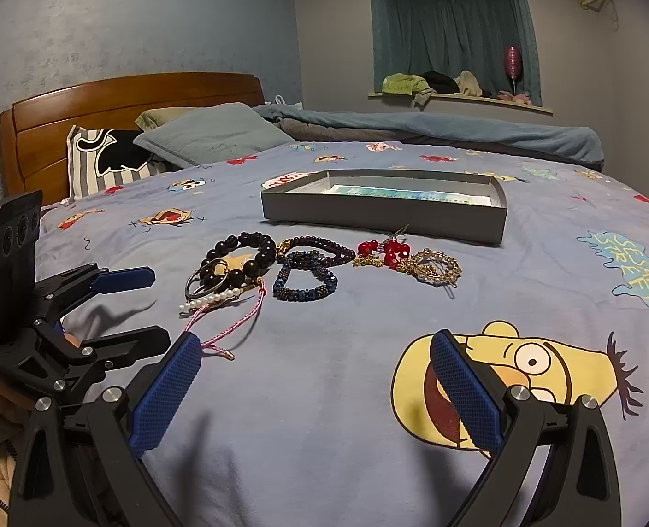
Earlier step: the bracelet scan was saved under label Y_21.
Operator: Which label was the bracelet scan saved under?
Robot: Y_21
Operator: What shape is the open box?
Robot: The open box is a shallow rectangle.
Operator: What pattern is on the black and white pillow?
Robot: Stripes and a cartoon-like design
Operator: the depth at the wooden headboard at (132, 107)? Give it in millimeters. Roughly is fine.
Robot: 981
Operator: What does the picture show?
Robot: Several beaded bracelets and a shallow grey box lie on a cartoon-print bed sheet, with black and blue gripper parts in the foreground.
